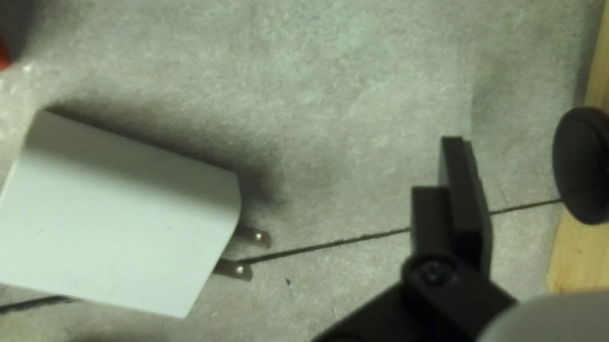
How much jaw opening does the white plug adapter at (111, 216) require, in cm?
The white plug adapter at (111, 216) measures 5.2cm across.

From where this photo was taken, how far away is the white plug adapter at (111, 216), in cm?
The white plug adapter at (111, 216) is at a depth of 14.6cm.

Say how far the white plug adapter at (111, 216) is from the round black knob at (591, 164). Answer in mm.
The distance separating the white plug adapter at (111, 216) and the round black knob at (591, 164) is roughly 122mm.

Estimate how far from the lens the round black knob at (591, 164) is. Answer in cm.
In camera coordinates, the round black knob at (591, 164) has a depth of 16.4cm.

